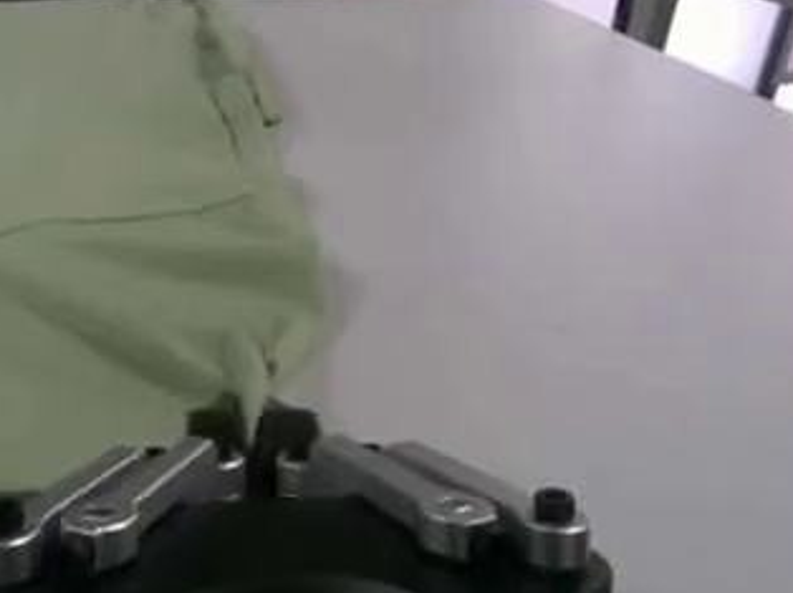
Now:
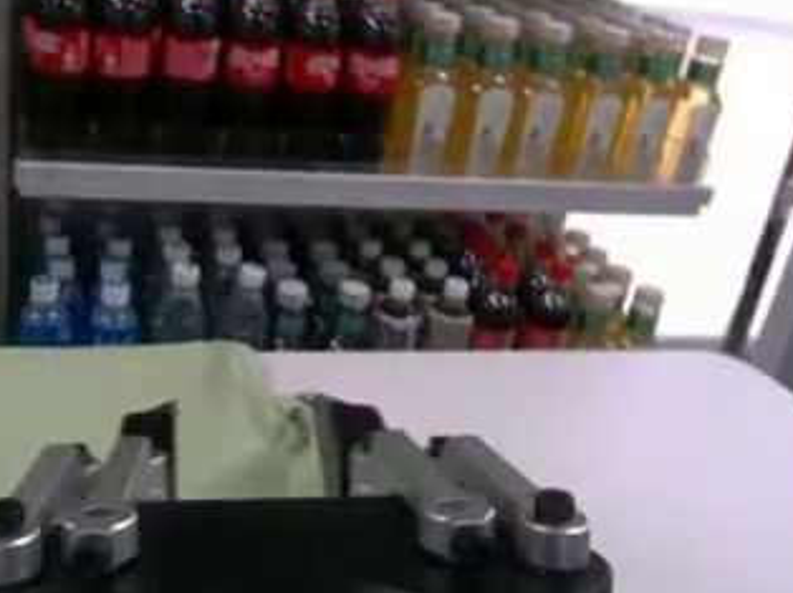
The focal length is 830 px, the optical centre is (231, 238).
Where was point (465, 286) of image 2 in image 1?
hidden
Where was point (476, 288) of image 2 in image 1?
hidden
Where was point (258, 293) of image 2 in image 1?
hidden
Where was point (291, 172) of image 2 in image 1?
out of view
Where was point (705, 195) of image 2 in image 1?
out of view
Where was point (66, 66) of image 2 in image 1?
out of view
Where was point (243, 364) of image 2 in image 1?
out of view
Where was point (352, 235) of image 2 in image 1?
hidden
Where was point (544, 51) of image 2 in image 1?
out of view
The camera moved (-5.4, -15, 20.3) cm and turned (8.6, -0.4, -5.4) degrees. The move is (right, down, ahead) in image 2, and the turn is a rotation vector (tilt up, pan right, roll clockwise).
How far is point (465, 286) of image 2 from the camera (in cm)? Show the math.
Match in image 1: hidden, so can't triangulate
Depth by eye ≈ 105.7 cm
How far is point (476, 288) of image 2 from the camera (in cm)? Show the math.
Match in image 1: hidden, so can't triangulate
Depth by eye ≈ 107.2 cm
